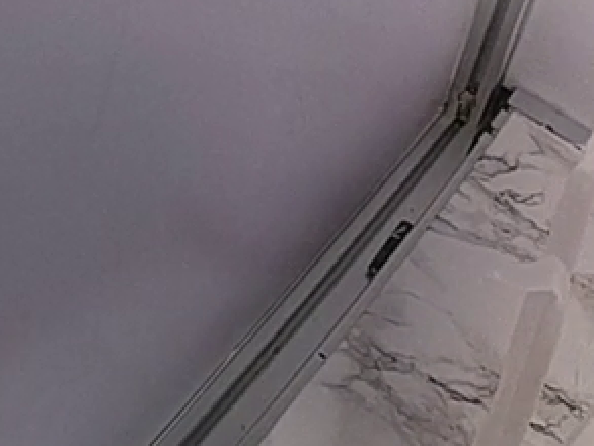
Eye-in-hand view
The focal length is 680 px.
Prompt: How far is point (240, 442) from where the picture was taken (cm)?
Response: 32.8 cm

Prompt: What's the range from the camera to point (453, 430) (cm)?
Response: 33.0 cm

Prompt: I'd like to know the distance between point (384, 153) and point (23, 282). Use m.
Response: 0.289 m

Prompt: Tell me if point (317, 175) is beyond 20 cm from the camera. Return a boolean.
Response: true

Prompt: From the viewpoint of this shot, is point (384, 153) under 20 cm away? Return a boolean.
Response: false

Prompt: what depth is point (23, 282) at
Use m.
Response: 0.183 m

